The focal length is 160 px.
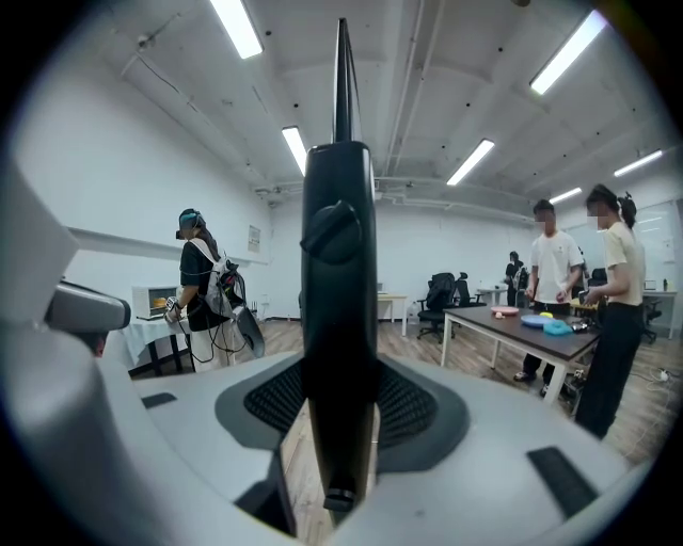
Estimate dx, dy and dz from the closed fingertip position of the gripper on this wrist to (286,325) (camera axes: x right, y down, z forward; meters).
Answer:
(-1.243, 1.072, 3.180)

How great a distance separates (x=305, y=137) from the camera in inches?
81.99

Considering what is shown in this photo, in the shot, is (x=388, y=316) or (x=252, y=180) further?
(x=388, y=316)

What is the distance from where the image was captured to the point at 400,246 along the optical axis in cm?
346.0

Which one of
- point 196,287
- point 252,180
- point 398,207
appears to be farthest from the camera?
point 398,207

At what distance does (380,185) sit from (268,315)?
3.887m

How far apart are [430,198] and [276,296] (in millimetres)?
4245

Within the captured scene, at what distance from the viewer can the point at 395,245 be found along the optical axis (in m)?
3.470

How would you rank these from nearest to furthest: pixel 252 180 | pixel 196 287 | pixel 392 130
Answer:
pixel 196 287 < pixel 392 130 < pixel 252 180

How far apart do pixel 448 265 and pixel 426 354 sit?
2363 mm

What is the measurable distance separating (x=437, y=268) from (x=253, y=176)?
433.6 cm

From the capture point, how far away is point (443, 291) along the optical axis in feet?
7.885

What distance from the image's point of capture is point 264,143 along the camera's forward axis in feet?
6.710

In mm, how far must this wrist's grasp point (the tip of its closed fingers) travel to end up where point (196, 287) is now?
1216

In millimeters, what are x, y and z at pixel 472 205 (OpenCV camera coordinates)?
(2880, -1550, 2912)

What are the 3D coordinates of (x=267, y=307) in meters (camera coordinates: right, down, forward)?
(-1.875, 0.824, 3.663)

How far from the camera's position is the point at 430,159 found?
8.660 feet

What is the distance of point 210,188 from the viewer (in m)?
1.928

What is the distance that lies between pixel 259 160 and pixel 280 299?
118.72 inches

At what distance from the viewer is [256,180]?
108.39 inches

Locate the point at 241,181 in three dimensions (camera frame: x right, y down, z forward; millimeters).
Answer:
(-2008, -1805, 2590)

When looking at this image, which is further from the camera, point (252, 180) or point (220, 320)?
point (252, 180)

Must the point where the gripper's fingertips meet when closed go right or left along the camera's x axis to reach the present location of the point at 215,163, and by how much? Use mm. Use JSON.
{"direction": "left", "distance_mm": 2111}

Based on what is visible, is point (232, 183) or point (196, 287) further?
point (232, 183)

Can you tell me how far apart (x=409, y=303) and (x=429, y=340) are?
3.848 ft

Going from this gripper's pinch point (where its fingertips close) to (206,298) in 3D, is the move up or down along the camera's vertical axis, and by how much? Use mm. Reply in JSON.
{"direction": "down", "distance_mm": 111}

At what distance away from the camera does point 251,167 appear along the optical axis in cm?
217.1
